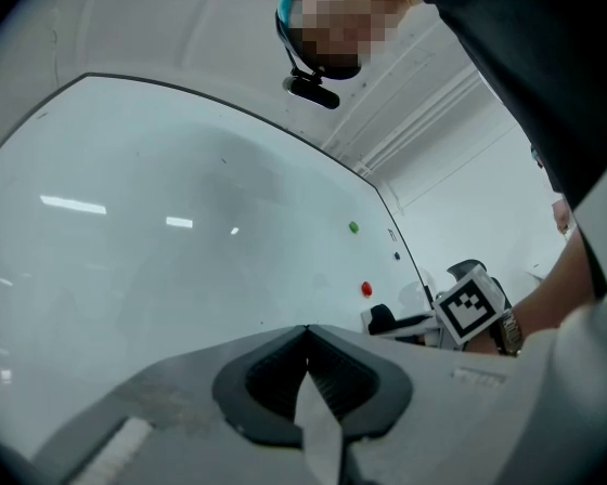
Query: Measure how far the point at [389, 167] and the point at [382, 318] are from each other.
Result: 2.811 m
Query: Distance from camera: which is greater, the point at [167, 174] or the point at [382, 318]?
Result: the point at [382, 318]
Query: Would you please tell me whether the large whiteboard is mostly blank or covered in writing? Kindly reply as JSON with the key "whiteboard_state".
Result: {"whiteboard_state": "mostly blank"}
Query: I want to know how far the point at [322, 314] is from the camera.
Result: 0.223 m
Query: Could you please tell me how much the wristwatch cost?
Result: Can't tell from the photo.
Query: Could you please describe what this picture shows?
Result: A wide-angle view from a gripper shows a large whiteboard with small red and green objects on it, and a person beside it whose arm is near a device bearing a black-and-white square marker.
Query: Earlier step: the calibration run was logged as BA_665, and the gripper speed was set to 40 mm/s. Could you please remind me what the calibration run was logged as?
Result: BA_665
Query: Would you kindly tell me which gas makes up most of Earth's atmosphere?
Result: Nitrogen makes up most of Earth's atmosphere.
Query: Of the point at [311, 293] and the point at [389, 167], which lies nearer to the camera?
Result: the point at [311, 293]
